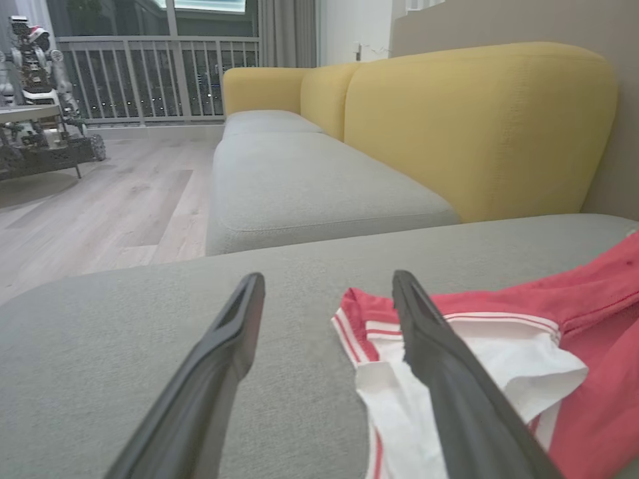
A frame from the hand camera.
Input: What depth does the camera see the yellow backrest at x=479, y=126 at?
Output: 71.4 cm
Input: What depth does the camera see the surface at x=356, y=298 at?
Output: 30.1 cm
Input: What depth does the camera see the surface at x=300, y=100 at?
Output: 273.3 cm
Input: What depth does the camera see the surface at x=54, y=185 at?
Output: 201.1 cm
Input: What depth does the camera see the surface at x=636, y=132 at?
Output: 65.7 cm
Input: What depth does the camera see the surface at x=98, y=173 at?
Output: 228.7 cm
